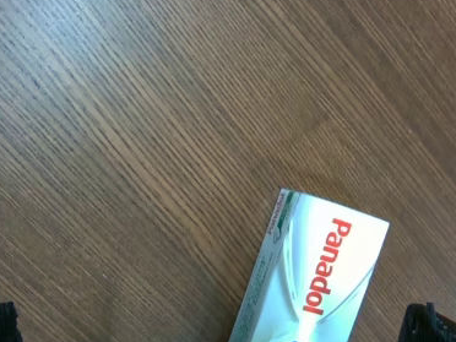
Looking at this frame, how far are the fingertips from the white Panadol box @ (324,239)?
About 11.0 cm

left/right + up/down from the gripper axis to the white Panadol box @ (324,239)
Right: 5.4 cm; down: 3.5 cm

